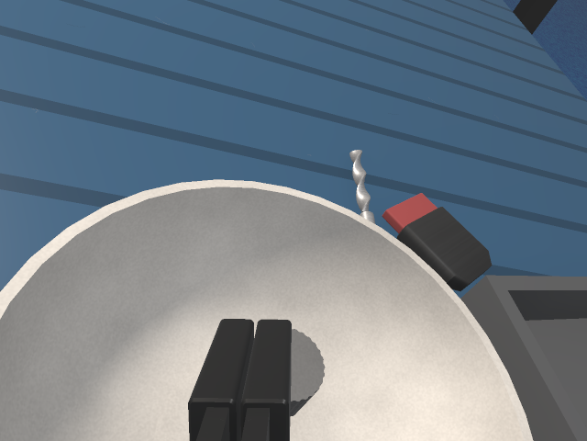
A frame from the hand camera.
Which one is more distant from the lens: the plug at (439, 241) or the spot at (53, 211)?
the plug at (439, 241)
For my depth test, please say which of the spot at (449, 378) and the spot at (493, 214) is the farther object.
the spot at (493, 214)
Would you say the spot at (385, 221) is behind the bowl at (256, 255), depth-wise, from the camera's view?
yes
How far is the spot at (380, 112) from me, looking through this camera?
0.284 m
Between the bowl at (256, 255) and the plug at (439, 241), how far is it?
0.094 m
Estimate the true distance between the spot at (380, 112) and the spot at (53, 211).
0.195 m
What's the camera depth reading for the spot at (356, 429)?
0.141 m
